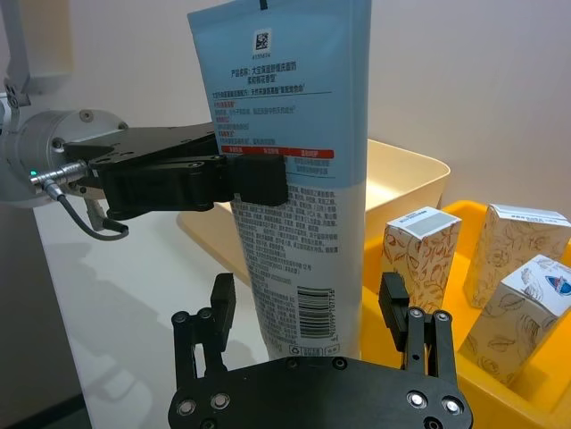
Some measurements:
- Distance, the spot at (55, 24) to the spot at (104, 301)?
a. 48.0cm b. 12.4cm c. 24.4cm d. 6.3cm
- c
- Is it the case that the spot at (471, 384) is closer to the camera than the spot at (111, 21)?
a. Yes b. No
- a
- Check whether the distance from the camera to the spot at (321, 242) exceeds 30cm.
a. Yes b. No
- b
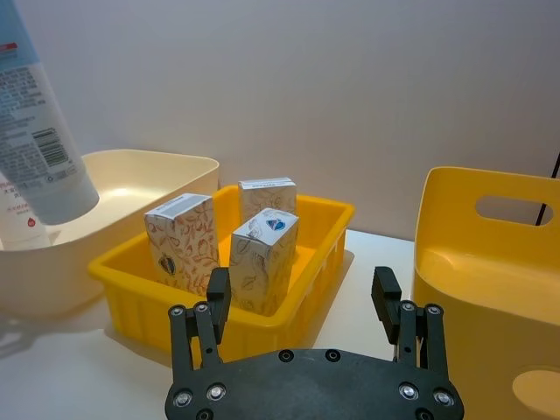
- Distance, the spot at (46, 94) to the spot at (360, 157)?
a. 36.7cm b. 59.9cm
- a
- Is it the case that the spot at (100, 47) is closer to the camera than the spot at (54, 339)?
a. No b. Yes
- a
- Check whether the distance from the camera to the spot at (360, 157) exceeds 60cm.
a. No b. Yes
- a
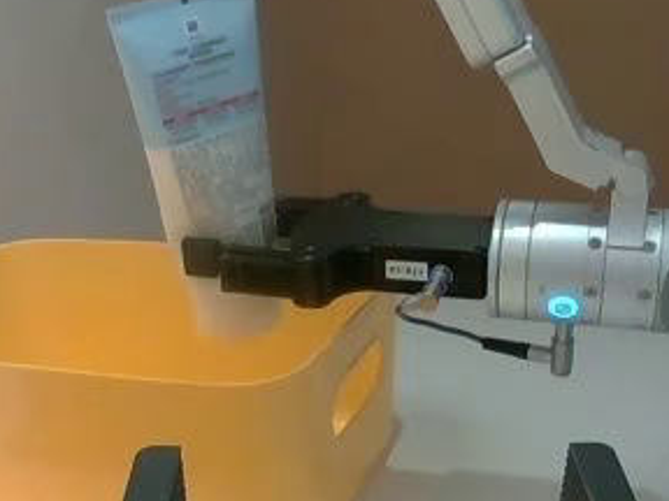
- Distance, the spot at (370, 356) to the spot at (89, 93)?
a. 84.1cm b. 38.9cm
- b
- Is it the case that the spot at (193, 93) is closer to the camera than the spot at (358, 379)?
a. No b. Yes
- b
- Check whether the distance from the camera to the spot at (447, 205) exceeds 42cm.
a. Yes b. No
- a
